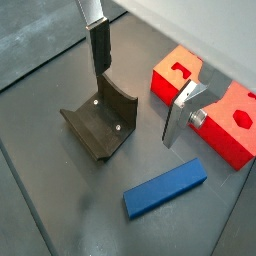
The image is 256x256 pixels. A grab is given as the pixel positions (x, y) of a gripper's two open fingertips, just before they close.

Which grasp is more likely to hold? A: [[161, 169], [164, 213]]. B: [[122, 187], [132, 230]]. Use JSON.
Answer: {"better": "A", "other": "off_balance"}

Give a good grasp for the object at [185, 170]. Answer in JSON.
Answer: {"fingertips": [[157, 171], [172, 208]]}

